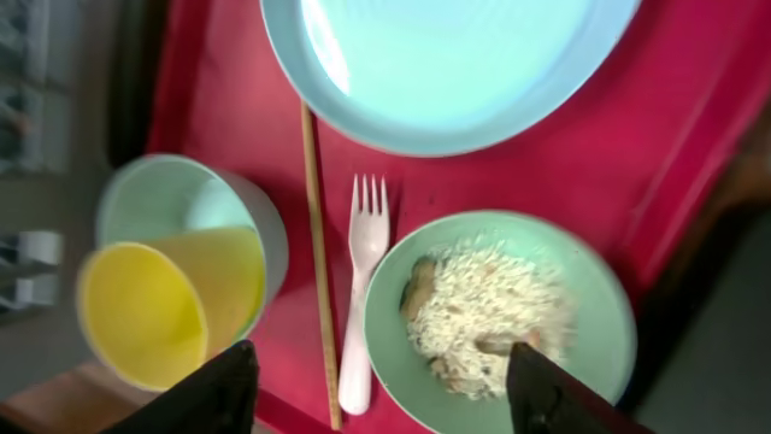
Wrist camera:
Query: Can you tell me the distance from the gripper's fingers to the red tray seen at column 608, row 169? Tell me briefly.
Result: About 16.1 centimetres.
